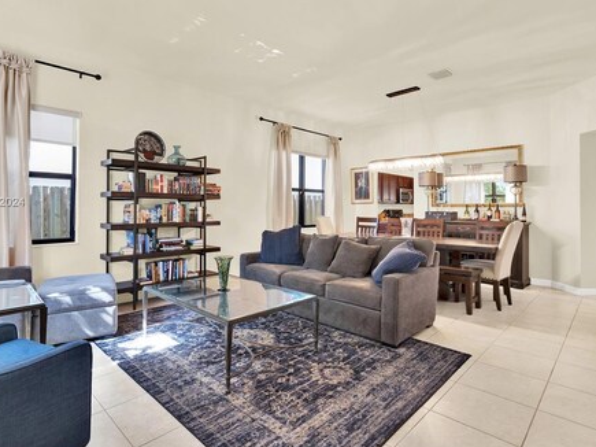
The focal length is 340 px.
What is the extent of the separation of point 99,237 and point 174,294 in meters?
1.67

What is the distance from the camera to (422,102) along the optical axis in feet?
17.5

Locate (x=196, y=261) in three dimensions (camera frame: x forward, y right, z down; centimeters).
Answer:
(469, -140, 50)

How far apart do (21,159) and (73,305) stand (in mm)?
1588

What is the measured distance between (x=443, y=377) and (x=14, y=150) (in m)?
4.27

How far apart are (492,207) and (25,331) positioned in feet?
19.9

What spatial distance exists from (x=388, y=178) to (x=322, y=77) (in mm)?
3159

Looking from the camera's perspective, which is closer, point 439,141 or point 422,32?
point 422,32

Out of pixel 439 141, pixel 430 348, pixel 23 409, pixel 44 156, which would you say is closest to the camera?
pixel 23 409

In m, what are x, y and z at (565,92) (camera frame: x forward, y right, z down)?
(4.81, 3.76, -1.86)

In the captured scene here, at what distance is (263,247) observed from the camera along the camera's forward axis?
442 centimetres

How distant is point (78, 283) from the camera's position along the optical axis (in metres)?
3.12

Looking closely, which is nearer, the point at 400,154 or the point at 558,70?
the point at 558,70

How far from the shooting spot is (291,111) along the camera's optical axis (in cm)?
591

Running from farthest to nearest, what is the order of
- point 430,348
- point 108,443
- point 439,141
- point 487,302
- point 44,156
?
point 439,141 > point 487,302 > point 44,156 > point 430,348 > point 108,443

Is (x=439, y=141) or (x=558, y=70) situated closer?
(x=558, y=70)

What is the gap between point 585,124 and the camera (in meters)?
4.59

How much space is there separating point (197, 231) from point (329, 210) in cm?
304

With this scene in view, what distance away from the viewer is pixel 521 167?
5.15m

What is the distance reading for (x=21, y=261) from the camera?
10.8 ft

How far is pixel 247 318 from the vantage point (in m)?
2.32

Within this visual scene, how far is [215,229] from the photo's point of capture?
16.4ft

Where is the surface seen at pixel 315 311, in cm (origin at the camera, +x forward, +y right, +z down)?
(286, 14, 72)
